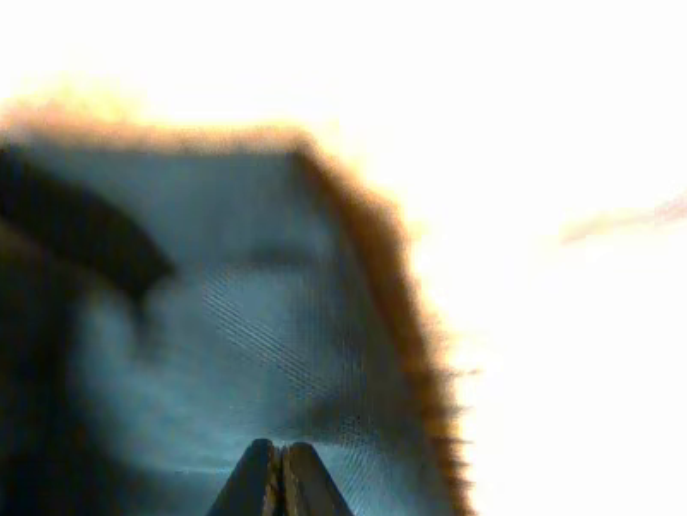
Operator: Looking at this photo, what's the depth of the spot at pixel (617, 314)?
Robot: 9.8 centimetres
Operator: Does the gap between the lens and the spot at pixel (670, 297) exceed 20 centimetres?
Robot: no
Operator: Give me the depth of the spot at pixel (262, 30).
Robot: 11.2 centimetres
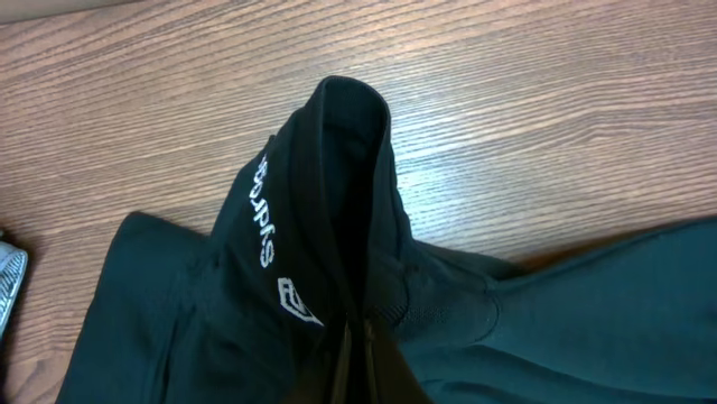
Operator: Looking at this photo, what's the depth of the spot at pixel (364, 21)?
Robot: 28.6 centimetres
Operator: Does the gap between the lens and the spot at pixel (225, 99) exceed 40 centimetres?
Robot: no
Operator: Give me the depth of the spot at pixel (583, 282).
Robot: 26.3 centimetres
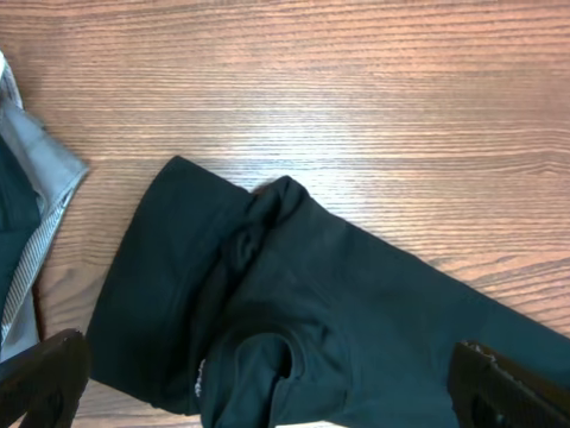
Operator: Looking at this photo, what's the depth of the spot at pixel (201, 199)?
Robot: 32.9 centimetres
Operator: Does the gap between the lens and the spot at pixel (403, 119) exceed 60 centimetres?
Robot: no
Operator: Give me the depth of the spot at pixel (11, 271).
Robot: 22.7 centimetres
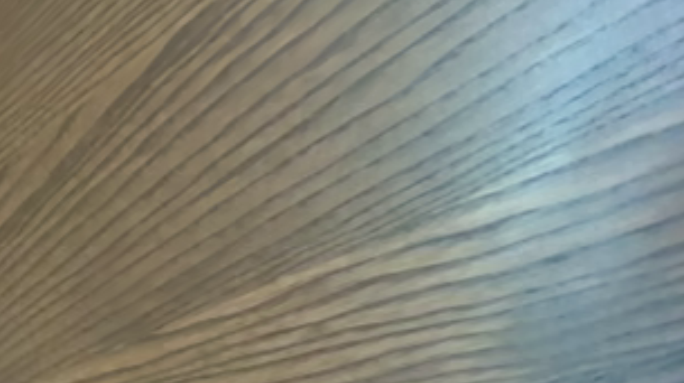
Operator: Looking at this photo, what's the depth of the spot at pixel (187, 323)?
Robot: 34.9 centimetres
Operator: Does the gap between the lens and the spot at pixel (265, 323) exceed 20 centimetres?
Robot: yes
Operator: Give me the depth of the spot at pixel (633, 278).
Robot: 25.8 centimetres
